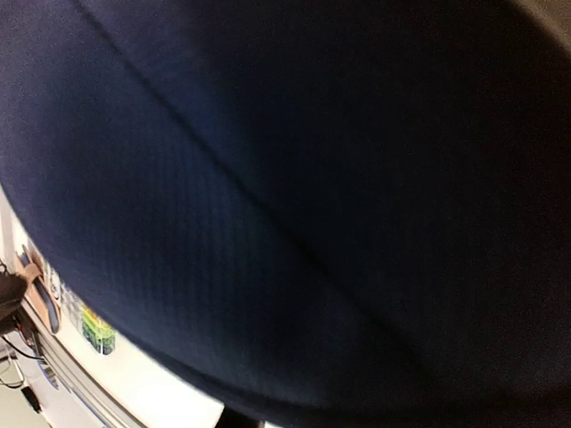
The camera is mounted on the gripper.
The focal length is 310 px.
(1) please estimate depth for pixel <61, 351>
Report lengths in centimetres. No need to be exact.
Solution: Pixel <61, 351> sits about 33 centimetres away.
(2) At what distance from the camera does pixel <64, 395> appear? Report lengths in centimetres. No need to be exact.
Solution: It's 37 centimetres away.
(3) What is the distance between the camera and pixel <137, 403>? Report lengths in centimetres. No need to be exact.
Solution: It's about 27 centimetres away.
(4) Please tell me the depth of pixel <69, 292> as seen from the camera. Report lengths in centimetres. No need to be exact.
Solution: Close to 26 centimetres.
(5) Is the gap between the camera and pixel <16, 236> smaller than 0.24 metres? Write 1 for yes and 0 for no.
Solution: 0
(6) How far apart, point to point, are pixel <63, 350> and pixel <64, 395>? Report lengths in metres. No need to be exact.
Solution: I get 0.14 metres.
